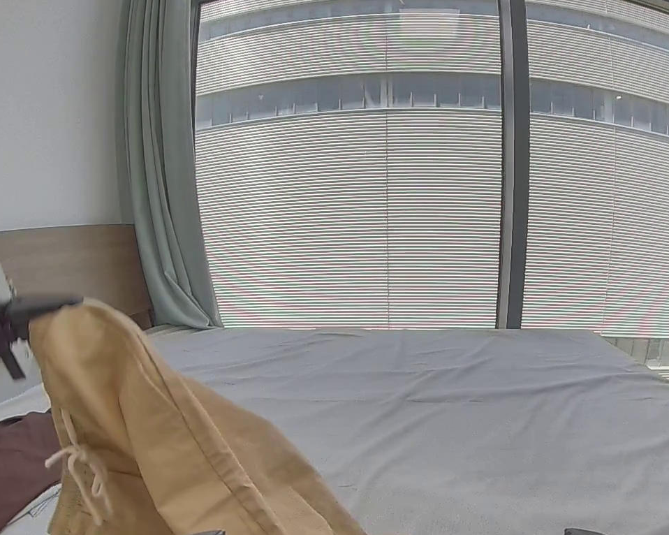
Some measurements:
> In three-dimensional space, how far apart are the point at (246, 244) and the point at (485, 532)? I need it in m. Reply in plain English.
1.46 metres or so.
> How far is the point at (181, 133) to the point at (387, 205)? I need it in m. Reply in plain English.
Around 0.92 metres, point to point.
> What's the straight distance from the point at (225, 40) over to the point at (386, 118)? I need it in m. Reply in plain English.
Approximately 0.85 metres.
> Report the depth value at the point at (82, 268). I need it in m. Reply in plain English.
I'd say 1.28 metres.
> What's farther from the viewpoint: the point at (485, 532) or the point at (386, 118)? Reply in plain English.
The point at (386, 118) is further.
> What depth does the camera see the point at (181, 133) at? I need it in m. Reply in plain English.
Roughly 1.50 metres from the viewpoint.
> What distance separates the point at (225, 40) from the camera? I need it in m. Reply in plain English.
Approximately 1.61 metres.
